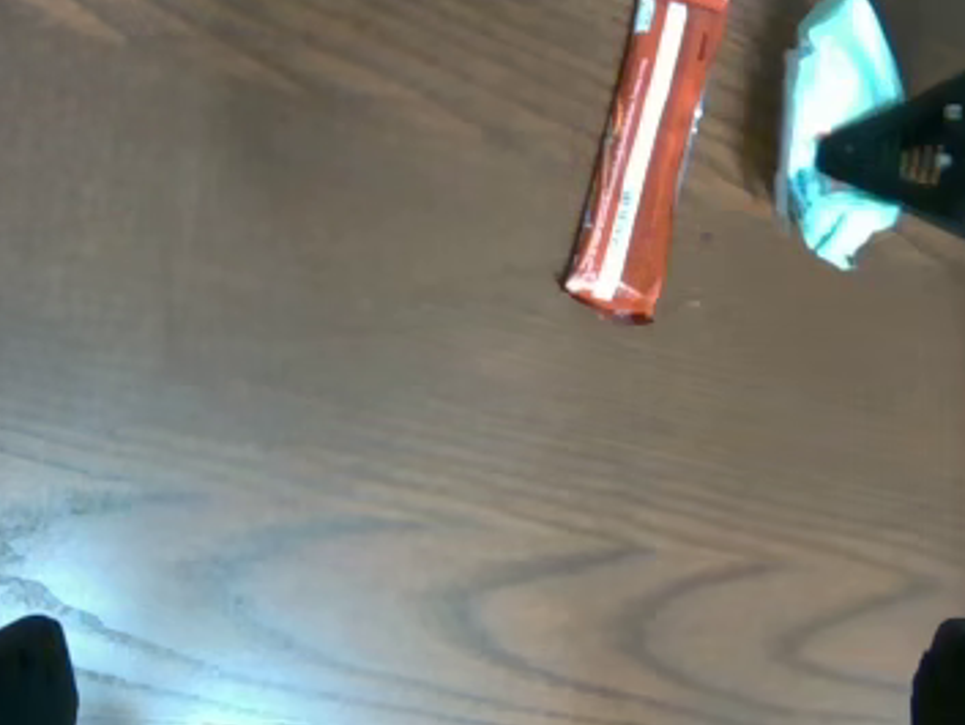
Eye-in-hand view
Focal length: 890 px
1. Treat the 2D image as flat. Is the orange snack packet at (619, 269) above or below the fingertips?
above
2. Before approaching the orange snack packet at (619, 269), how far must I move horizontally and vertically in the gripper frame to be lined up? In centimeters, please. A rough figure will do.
right by 6 centimetres / down by 8 centimetres
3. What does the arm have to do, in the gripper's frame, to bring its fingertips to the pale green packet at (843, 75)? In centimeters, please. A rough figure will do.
right by 17 centimetres / up by 1 centimetre / forward by 37 centimetres
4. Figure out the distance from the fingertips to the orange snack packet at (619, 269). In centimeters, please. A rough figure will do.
36 centimetres
